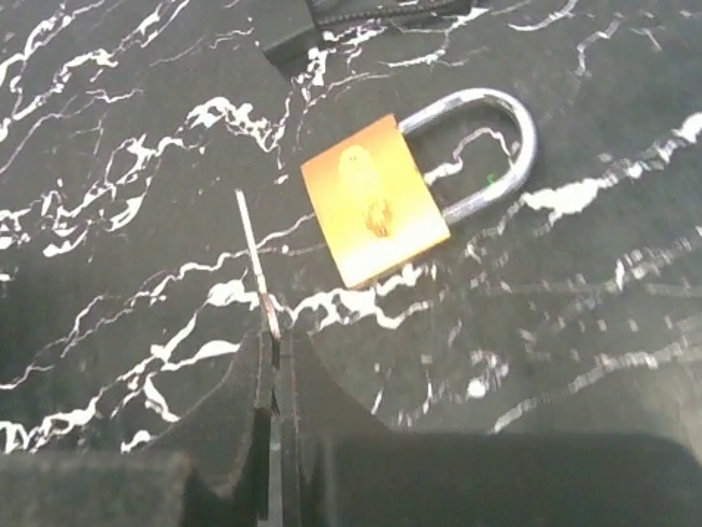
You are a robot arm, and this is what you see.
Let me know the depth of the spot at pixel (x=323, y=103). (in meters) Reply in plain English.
The distance from the camera to the spot at pixel (x=323, y=103) is 0.324 meters.
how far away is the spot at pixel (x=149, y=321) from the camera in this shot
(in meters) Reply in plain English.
The spot at pixel (x=149, y=321) lies at roughly 0.332 meters from the camera.
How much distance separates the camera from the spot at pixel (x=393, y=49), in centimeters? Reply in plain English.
The spot at pixel (x=393, y=49) sits 31.6 centimeters from the camera.
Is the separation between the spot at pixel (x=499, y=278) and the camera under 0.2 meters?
No
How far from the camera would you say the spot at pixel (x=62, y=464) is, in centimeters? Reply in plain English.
Relative to the camera, the spot at pixel (x=62, y=464) sits at a depth of 3.2 centimeters.
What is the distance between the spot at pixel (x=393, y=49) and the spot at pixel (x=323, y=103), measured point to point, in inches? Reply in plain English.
In the real scene, the spot at pixel (x=393, y=49) and the spot at pixel (x=323, y=103) are separated by 1.7 inches, point to point.
